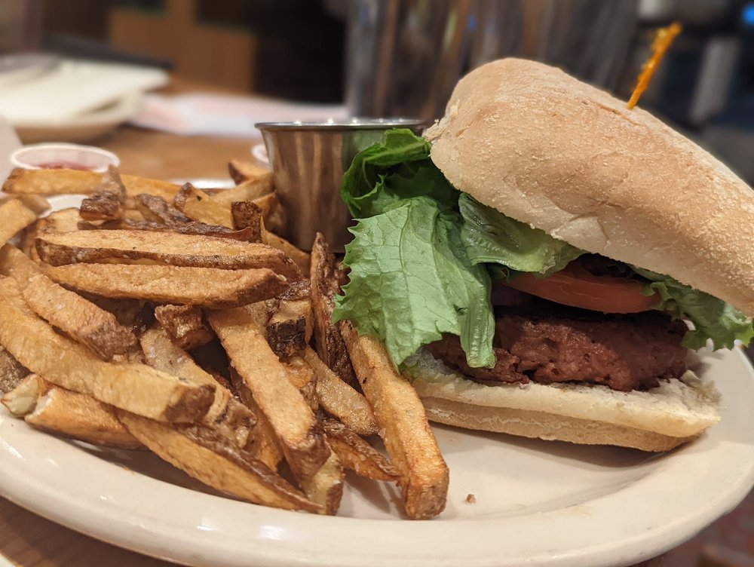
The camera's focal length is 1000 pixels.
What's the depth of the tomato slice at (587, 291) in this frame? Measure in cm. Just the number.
37.1
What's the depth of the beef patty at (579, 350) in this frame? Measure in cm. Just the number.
37.0
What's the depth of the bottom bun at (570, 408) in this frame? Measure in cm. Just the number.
37.0
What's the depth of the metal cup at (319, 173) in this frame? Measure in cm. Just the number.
41.4
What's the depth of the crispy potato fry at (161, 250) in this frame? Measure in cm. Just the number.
34.2
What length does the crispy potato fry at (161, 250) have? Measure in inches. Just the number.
3.4
